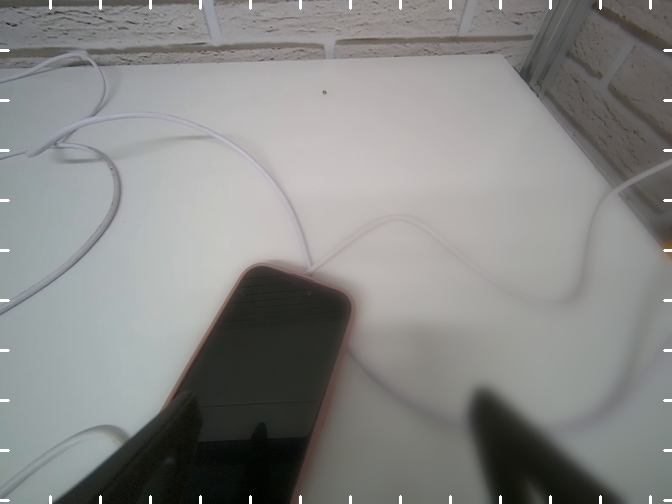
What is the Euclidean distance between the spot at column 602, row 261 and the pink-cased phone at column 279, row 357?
22.6 centimeters.
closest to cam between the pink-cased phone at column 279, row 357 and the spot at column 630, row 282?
The pink-cased phone at column 279, row 357.
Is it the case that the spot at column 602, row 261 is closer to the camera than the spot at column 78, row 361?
No.
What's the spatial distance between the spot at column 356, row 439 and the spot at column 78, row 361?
16.0 centimeters.
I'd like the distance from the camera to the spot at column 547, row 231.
21.2 centimeters.
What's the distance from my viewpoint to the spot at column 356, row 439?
14.1 centimeters.
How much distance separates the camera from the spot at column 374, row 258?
19.8 centimeters.
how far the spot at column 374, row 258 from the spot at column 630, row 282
16.9 centimeters.
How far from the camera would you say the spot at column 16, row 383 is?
15.6 centimeters.
